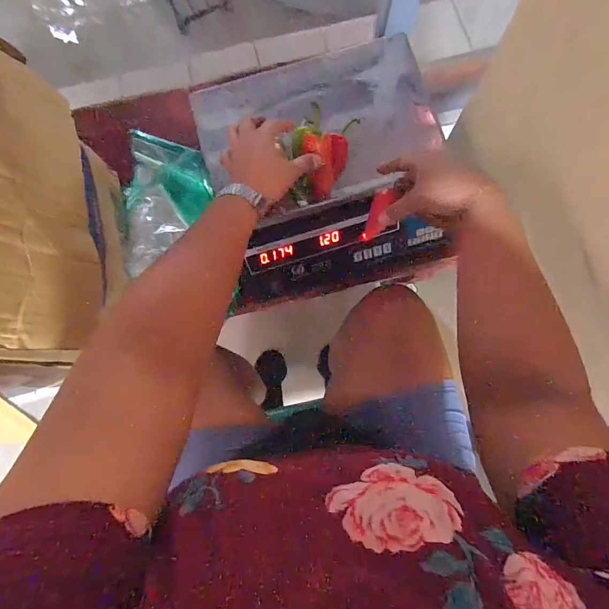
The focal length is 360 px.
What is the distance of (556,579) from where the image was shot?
176 mm

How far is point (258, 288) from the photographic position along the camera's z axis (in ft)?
1.794

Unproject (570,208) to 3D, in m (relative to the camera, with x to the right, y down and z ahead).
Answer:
(0.286, -0.103, 0.385)

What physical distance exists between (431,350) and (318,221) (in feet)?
0.802

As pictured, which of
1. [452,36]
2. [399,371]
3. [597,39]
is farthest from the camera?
[452,36]

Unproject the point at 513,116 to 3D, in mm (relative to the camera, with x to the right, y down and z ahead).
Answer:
(243, -219, 416)

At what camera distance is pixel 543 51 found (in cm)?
36.9

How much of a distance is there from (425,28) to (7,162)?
1279 millimetres

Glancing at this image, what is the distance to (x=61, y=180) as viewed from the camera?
41.3cm

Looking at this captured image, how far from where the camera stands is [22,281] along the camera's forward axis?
33.6cm

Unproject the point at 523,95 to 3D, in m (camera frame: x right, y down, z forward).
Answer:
(0.245, -0.234, 0.401)

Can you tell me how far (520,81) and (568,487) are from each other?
16.15 inches

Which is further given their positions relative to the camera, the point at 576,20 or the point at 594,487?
the point at 576,20

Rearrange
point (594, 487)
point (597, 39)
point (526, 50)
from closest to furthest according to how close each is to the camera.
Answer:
point (594, 487)
point (597, 39)
point (526, 50)

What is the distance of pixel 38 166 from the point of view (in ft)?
1.277

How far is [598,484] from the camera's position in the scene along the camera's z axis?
0.719ft

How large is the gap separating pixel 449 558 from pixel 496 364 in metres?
0.197

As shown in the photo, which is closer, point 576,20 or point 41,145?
point 576,20

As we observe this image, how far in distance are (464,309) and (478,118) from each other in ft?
0.885

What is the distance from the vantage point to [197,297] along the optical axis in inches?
14.54

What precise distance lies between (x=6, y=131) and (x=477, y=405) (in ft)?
1.769

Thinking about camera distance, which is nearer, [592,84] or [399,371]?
[592,84]

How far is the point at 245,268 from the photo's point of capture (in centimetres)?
53.0
